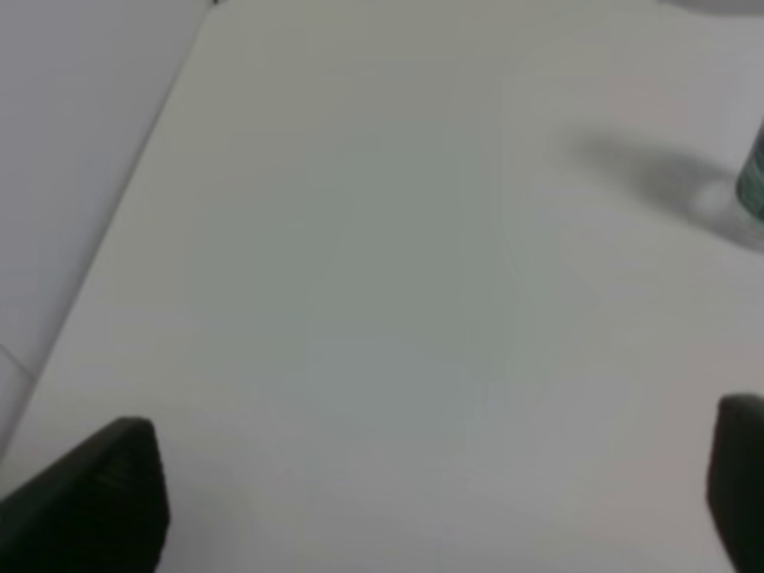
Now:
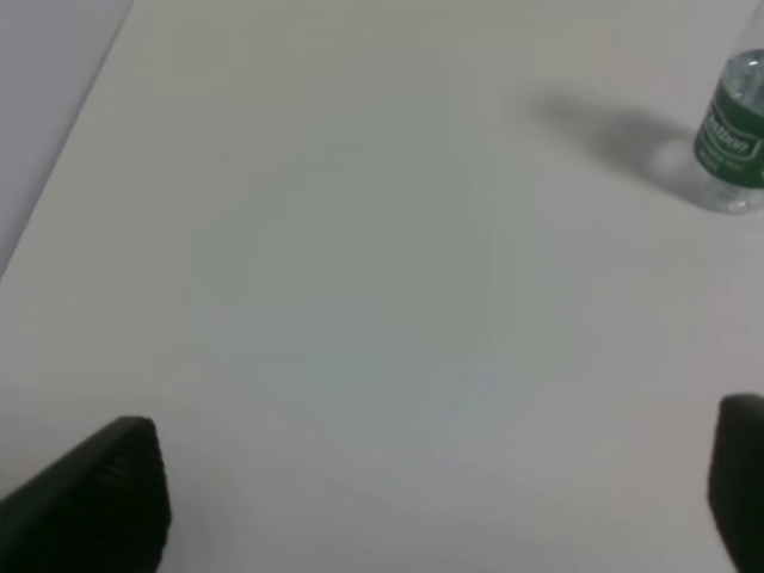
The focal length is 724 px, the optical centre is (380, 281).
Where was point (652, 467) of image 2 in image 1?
[697, 507]
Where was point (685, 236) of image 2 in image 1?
[727, 276]
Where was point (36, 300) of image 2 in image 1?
[104, 338]
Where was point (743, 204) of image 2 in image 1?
out of view
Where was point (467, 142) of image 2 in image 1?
[509, 183]
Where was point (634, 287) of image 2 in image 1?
[677, 326]
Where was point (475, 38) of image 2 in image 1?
[516, 80]
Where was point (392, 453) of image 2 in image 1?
[442, 490]
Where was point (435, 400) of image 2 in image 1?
[482, 438]
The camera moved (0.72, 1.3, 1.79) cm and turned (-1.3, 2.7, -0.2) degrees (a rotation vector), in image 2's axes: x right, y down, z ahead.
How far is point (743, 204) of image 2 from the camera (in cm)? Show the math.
Match in image 1: out of view, so can't triangulate
Depth: about 41.9 cm
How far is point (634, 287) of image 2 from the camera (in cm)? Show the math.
Match in image 1: (677, 326)
Lens distortion: small
Without the rotation = (677, 326) rotated by (1.3, -2.7, 0.2) degrees = (637, 310)
Disparity in y = 310 - 287 = 23 px
Pixels from centre = 310 - 281 = 29 px
Depth = (focal length * move down - pixels from centre * move ahead) / disparity = (724 * 1.3 - 29 * 1.79) / 23 = (941.2 - 51.91) / 23 = 889.29 / 23 = 38.7 cm
